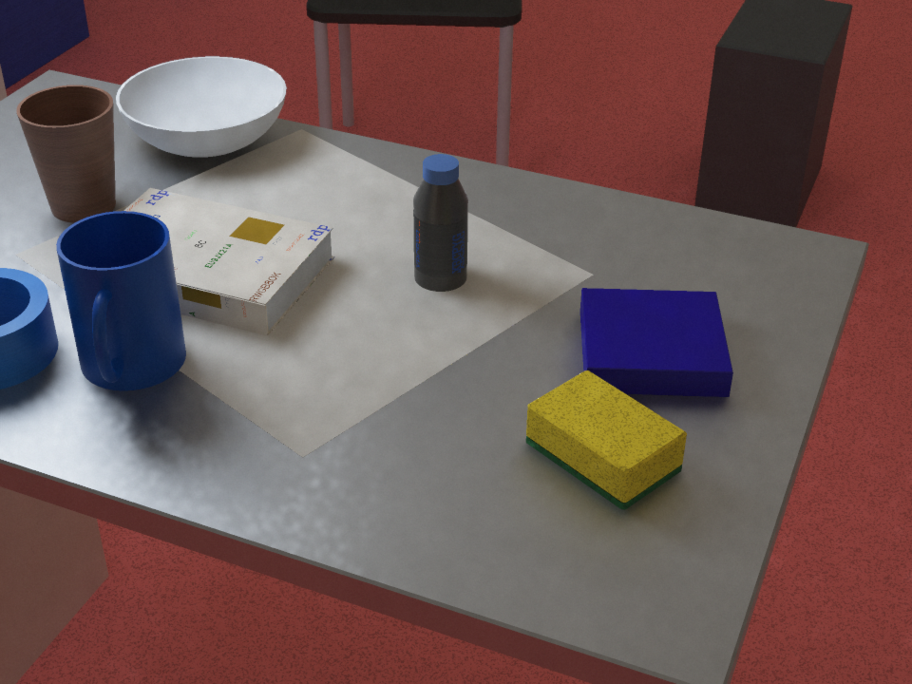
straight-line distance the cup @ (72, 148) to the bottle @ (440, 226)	34.4 centimetres
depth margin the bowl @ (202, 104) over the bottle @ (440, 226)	29.7 centimetres
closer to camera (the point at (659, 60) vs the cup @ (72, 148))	the cup @ (72, 148)
